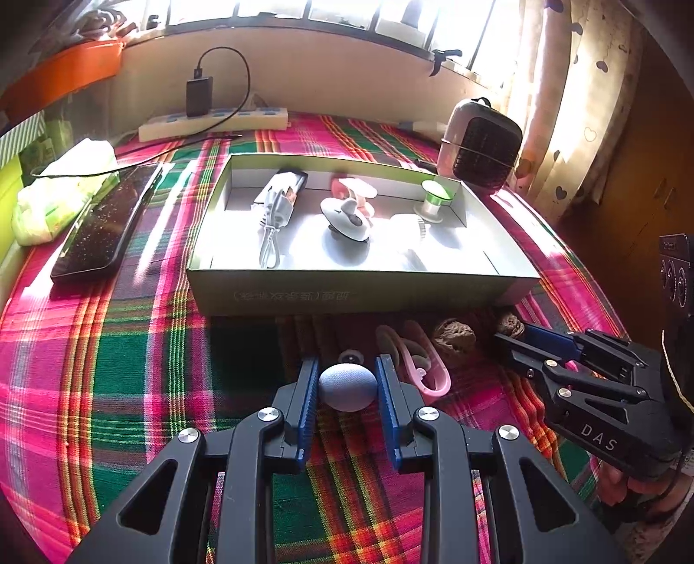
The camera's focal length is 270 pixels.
> Distance of pixel (441, 282) from the lens (cm)? Roughly is fine. Digits only.
15
> Which one's further back, pixel (515, 187) or pixel (496, 142)?
pixel (515, 187)
> Length of the straight line joining pixel (441, 282) and pixel (208, 151) (cm)? Roughly is fine. Digits only.
31
